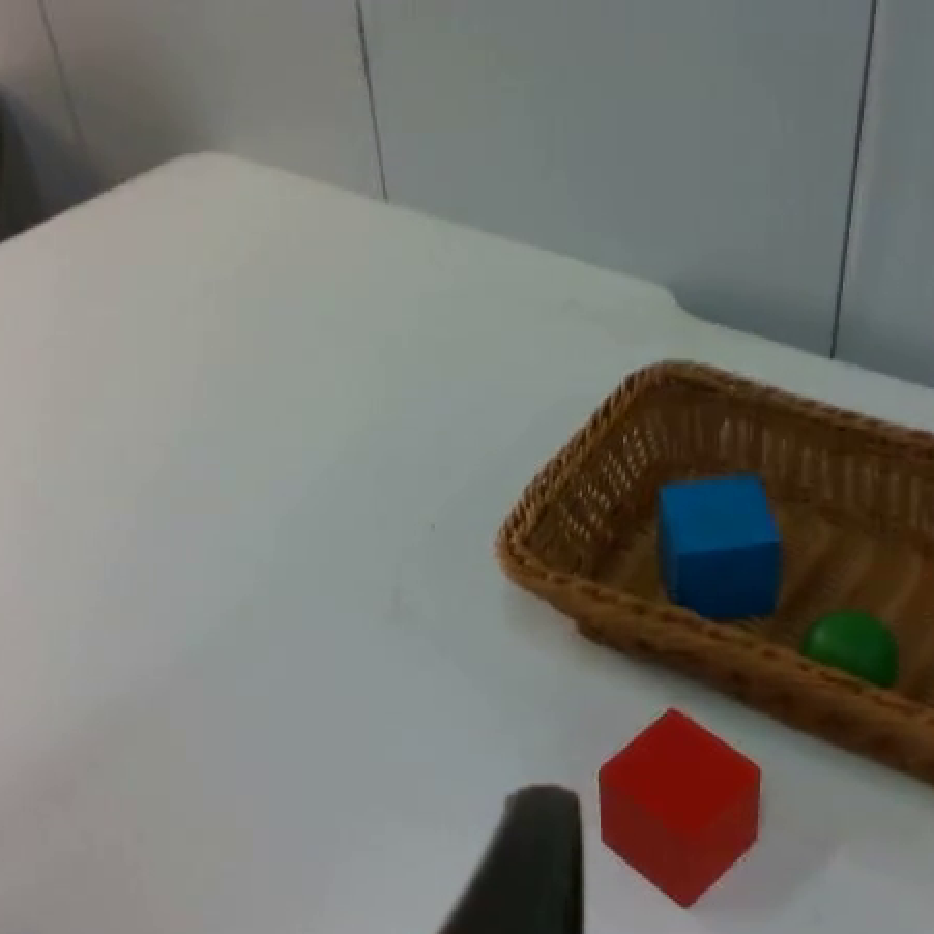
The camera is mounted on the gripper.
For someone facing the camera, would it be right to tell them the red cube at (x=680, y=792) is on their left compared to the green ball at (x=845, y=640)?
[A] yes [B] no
B
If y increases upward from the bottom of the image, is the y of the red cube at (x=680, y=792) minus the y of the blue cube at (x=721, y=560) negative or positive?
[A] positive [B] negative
B
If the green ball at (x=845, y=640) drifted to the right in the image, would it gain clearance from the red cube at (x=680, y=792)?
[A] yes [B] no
A
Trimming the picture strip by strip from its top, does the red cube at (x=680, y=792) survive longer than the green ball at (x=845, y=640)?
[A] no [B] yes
B
